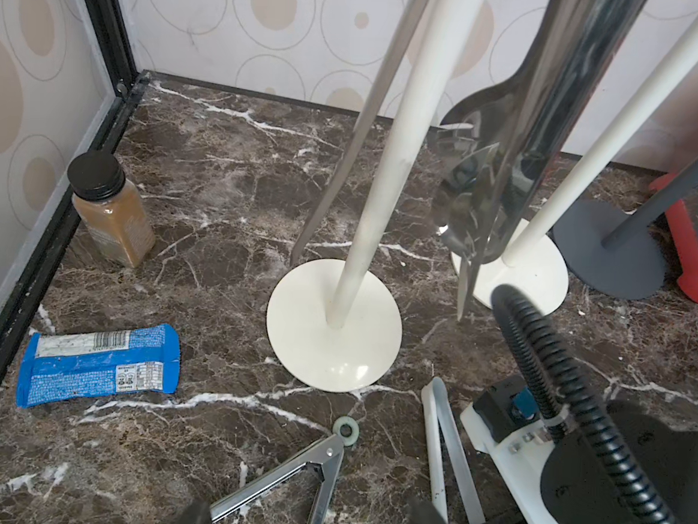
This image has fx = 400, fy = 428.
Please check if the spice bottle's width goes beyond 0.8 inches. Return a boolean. True
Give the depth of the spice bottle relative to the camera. ~13.4 inches
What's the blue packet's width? ~2.1 inches
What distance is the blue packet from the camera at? ~14.1 inches
